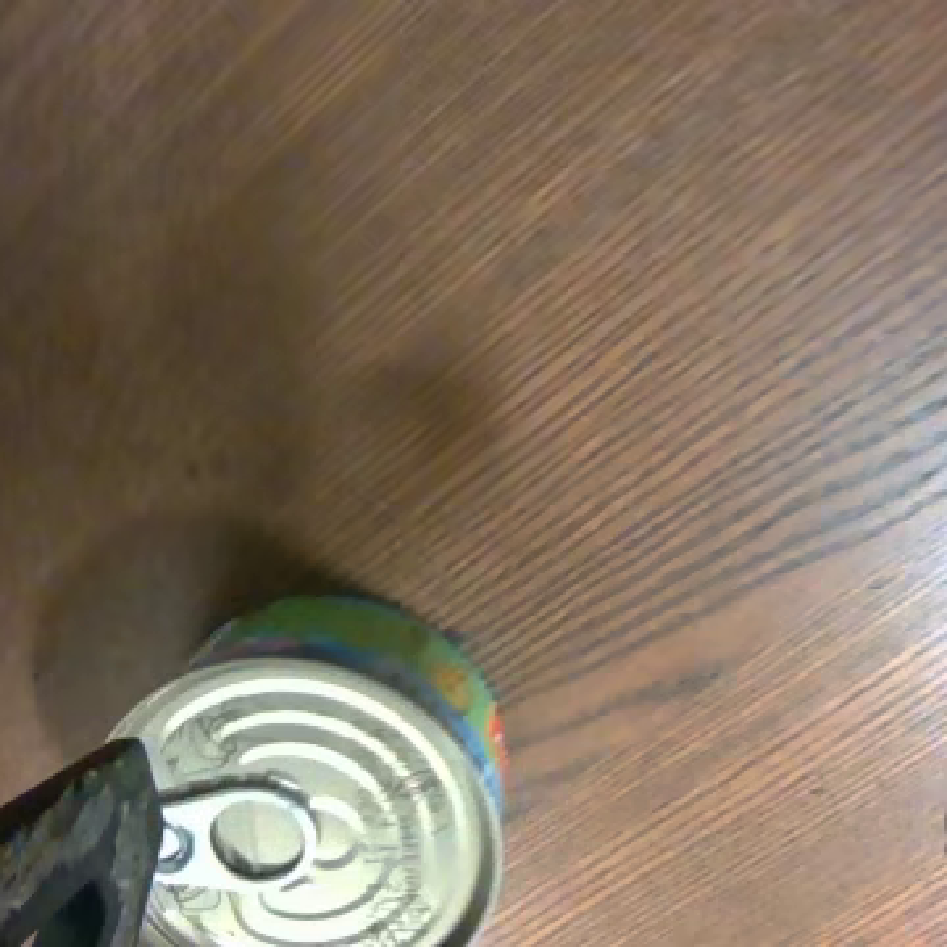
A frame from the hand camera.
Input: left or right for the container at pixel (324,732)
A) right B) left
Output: B
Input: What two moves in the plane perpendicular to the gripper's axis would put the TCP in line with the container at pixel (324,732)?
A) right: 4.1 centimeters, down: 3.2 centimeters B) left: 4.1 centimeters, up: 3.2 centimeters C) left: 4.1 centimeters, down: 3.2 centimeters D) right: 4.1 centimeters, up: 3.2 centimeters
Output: C
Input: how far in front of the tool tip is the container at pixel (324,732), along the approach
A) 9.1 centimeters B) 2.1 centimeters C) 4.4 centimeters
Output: C
